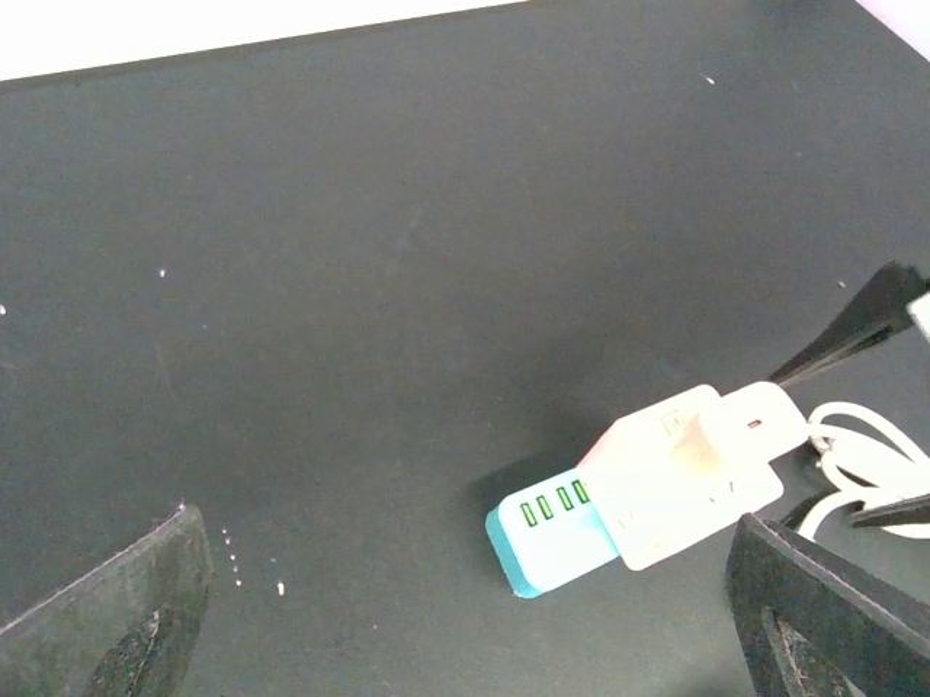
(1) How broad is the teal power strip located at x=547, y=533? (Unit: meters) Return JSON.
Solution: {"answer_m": 0.056}
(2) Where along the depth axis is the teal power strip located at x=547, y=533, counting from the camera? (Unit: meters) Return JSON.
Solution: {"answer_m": 0.287}
